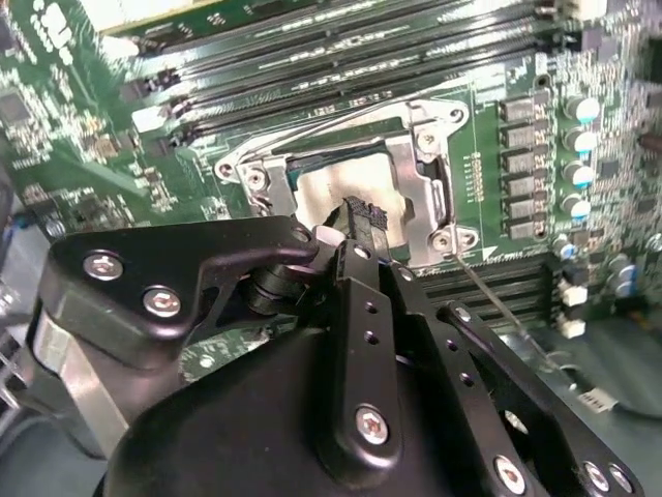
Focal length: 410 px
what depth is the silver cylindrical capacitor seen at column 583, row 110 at roughly 5.7 in
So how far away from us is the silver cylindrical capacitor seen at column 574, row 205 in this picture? roughly 6.5 in
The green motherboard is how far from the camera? roughly 6.1 in
